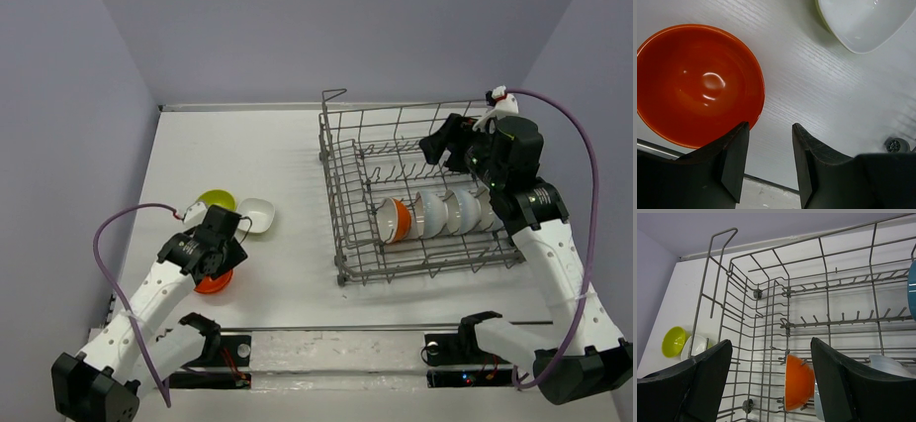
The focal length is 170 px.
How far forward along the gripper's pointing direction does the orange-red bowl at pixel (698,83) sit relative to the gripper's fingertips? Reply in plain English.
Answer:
I'd say 5.7 cm.
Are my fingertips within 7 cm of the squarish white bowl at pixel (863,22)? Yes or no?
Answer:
no
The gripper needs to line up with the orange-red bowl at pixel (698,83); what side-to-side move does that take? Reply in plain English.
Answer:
8.2 cm to the left, approximately.
